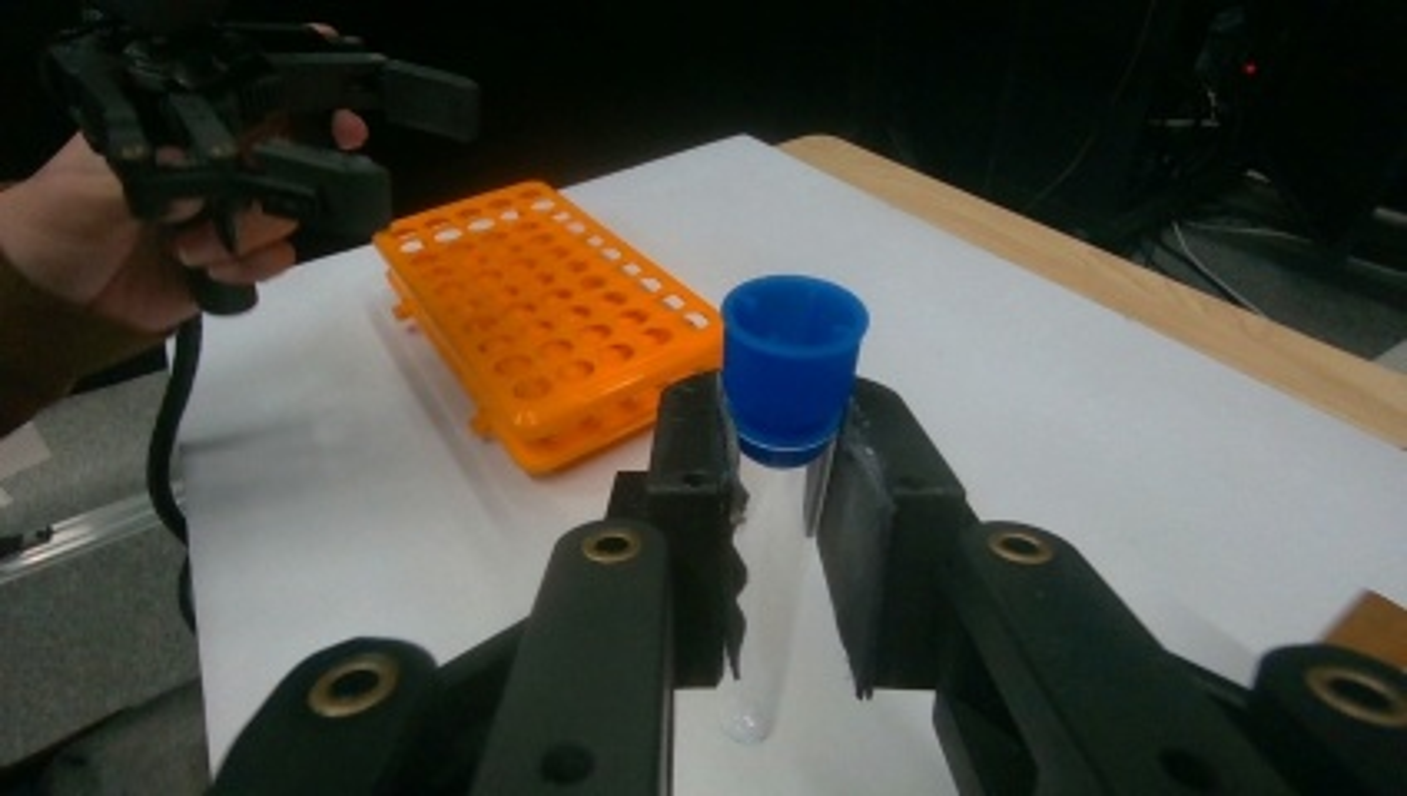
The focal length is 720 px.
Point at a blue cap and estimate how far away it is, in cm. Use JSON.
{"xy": [794, 316], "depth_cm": 8.5}
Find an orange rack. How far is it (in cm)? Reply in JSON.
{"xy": [565, 323], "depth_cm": 37.7}
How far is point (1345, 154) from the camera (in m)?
1.400
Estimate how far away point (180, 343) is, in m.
0.352
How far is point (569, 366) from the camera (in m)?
0.351
